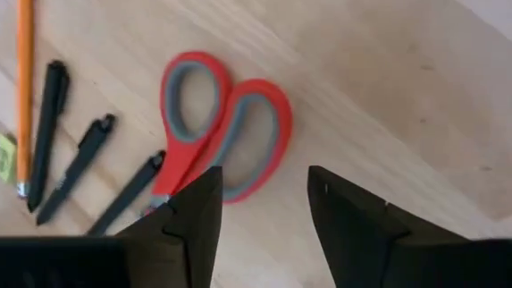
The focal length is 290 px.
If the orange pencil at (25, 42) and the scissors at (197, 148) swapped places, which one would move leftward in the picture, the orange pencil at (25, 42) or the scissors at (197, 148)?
the scissors
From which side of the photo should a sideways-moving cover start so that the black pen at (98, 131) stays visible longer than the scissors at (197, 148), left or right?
right
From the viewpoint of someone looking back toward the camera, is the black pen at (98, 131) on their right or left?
right
